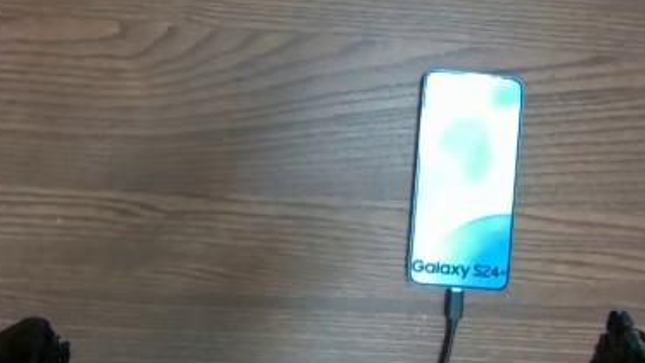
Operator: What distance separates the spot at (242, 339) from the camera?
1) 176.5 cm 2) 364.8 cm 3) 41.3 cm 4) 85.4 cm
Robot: 3)
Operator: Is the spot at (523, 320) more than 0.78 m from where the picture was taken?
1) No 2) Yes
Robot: 1)
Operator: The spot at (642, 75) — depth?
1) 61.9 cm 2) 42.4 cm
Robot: 2)
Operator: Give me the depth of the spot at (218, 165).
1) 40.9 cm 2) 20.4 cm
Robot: 1)
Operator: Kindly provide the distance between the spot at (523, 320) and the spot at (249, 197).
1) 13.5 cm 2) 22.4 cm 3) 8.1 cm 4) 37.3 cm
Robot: 2)
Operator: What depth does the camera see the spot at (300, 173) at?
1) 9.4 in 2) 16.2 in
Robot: 2)
